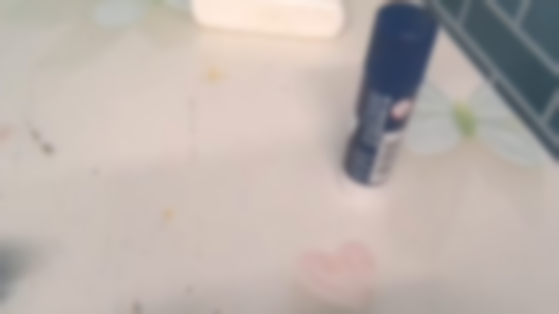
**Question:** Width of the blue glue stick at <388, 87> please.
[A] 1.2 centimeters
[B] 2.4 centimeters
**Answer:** [B]

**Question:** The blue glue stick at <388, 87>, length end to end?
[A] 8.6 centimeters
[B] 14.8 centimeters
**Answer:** [A]

